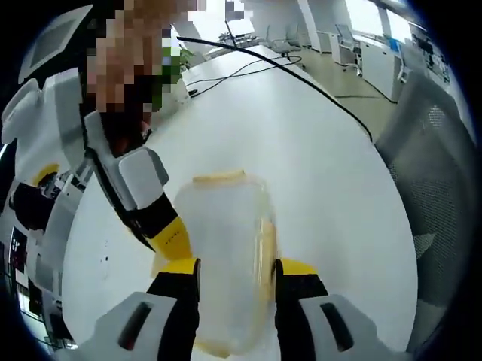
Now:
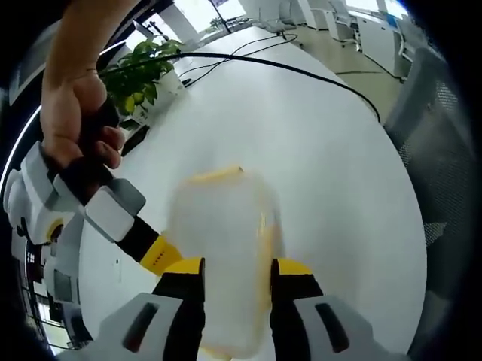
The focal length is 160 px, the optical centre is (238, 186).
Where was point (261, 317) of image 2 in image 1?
[259, 317]
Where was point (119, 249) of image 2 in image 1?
[109, 246]
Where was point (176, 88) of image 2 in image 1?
[183, 97]
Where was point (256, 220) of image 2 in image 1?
[255, 223]
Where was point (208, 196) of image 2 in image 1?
[208, 199]
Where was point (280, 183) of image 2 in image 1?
[279, 190]
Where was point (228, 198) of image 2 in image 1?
[229, 201]
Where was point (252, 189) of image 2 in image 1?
[253, 194]
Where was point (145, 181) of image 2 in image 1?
hidden
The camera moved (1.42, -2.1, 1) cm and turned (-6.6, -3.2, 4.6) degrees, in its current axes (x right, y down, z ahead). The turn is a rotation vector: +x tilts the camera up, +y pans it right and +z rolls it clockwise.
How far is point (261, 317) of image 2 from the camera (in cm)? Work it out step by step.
Same point in image 1: (259, 317)
Lens distortion: too large to triangulate
Depth ≈ 13.8 cm
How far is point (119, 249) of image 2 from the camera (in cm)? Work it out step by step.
Same point in image 1: (109, 246)
Lens distortion: too large to triangulate
Depth ≈ 29.6 cm
